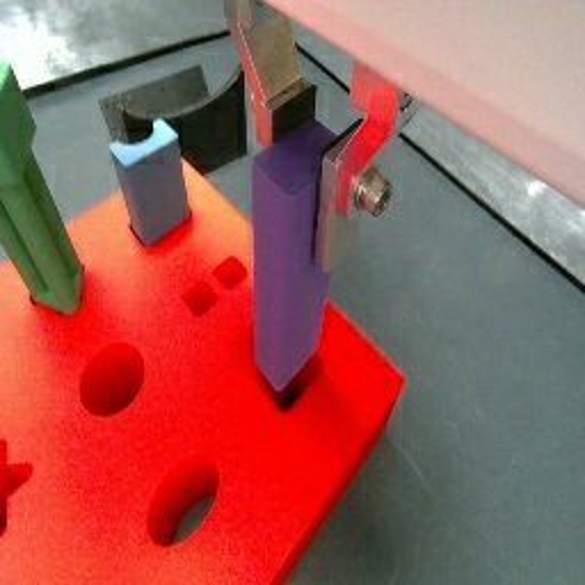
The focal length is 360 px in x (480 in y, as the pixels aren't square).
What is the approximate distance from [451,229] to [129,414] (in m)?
0.307

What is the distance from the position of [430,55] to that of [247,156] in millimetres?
353

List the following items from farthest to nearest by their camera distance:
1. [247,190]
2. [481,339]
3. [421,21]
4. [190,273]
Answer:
[247,190], [481,339], [190,273], [421,21]

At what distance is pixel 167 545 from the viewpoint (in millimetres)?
198

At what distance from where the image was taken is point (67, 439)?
184mm

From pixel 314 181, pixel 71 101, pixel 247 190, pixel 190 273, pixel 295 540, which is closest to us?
pixel 314 181

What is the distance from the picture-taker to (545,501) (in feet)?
0.737

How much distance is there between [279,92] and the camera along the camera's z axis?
0.136m

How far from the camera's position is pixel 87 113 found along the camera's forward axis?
43.4 cm

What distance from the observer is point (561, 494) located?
227 millimetres

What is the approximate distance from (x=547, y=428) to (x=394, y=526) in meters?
0.128

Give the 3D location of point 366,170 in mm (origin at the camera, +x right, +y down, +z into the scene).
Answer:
(26, -30, 114)

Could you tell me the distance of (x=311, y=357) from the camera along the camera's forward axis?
0.220 meters

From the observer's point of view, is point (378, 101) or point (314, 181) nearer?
point (378, 101)

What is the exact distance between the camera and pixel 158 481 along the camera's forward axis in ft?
0.574

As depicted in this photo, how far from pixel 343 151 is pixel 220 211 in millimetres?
174

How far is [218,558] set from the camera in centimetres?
15.9

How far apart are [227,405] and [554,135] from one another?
0.172 meters

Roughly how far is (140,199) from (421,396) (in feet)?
0.722

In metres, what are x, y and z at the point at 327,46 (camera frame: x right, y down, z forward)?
(0.060, -0.266, 0.508)

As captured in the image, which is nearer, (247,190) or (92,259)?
(92,259)

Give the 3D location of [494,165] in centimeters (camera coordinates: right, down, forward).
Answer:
(21.3, -9.9, 36.1)

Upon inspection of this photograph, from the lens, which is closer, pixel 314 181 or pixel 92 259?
pixel 314 181
